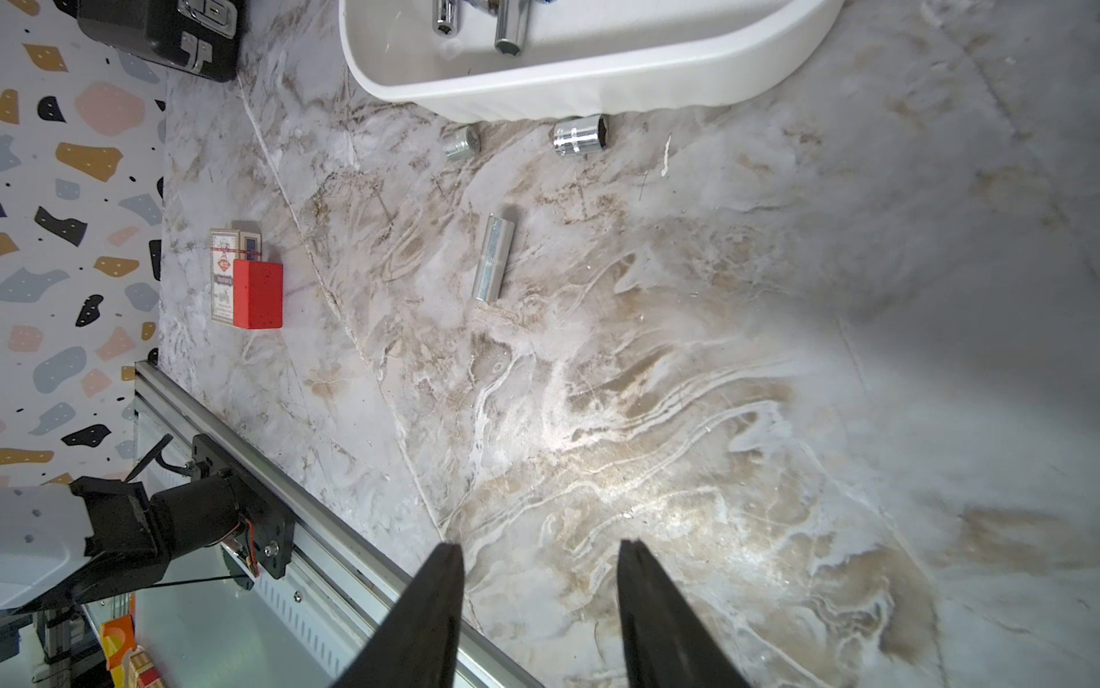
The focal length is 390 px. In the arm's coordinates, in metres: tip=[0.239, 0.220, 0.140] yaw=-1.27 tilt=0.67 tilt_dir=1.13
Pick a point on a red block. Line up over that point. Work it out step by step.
Red block: at (258, 278)
Where the gripper would land: (665, 438)
Offset right in the image ≈ -0.361 m
Offset up in the image ≈ 0.094 m
Image right, in the arm's axes = (cos(yaw), sin(yaw)) = (cos(-1.27), sin(-1.27)) = (0.296, -0.955)
Image up, in the arm's axes = (-sin(yaw), cos(yaw)) = (0.955, 0.296)
Move = offset right × image right + offset up × image up = -0.361 × (0.296, -0.955) + 0.094 × (0.955, 0.296) = (-0.017, 0.373) m
Target = tip + move = (0.239, 0.220) + (-0.017, 0.373) = (0.222, 0.593) m
Distance to move = √((-0.017)² + 0.373²) = 0.373 m
Already lined up (within 0.02 m)? 0.373 ≥ 0.02, so no
